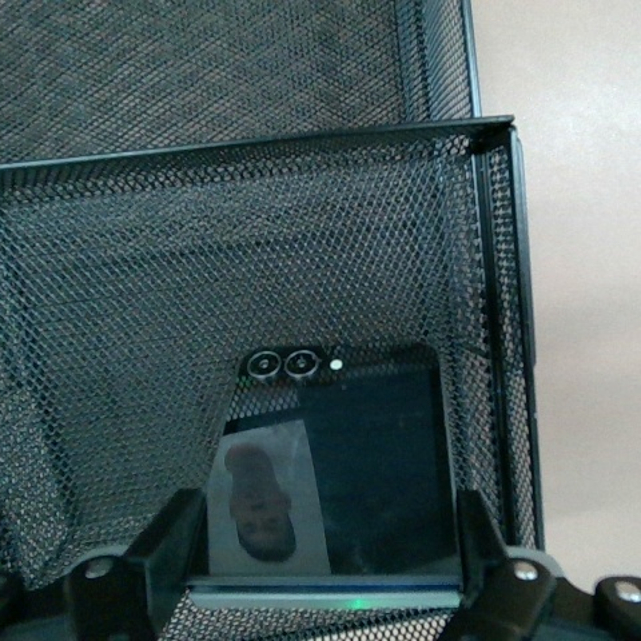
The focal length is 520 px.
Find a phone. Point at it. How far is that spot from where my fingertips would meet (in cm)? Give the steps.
Where the fingertips would meet: pixel (332, 510), depth ≈ 16.4 cm
Phone: pixel (331, 488), depth ≈ 15.7 cm
Ahead = object depth − fingertip depth = 15.7 − 16.4 = -0.7 cm
Right of the fingertips ≈ 0.0 cm
Down from the fingertips ≈ -1.0 cm
Distance = √(ahead² + right² + down²) = √((-0.7)² + 0.0² + (-1.0)²) = 1.2 cm
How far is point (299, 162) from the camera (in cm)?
17.0
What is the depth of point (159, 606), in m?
0.12
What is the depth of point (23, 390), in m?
0.29
